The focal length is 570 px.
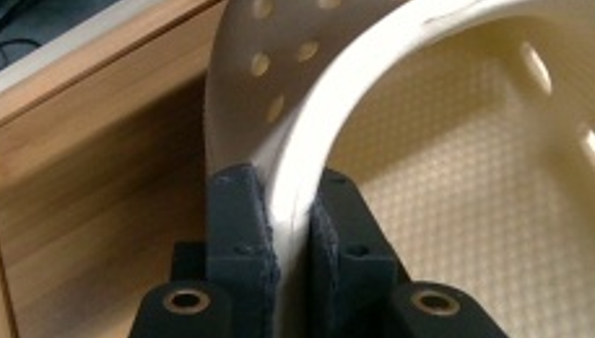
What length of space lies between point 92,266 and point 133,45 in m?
0.123

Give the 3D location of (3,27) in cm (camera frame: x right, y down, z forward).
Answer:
(-94.6, -45.9, 171.6)

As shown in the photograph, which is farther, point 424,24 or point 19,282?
point 19,282

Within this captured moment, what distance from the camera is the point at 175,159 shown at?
0.750 feet

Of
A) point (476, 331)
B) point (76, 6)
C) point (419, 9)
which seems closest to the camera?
point (476, 331)

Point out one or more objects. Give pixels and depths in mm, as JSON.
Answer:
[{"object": "rack", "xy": [66, 185], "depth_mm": 231}]

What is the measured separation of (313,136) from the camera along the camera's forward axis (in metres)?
0.095

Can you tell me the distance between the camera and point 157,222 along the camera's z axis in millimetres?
212

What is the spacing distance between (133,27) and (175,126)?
8.0 centimetres

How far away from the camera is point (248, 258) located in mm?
80

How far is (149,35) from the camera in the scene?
0.919 ft

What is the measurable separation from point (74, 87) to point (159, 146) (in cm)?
7.0

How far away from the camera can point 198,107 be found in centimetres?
24.3

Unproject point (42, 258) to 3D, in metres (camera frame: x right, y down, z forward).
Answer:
(-0.100, 0.035, 0.211)

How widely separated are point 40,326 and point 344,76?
159mm

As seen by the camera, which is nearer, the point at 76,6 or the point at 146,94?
the point at 146,94

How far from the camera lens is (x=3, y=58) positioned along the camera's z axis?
1.611 metres

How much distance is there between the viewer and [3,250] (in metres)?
0.217
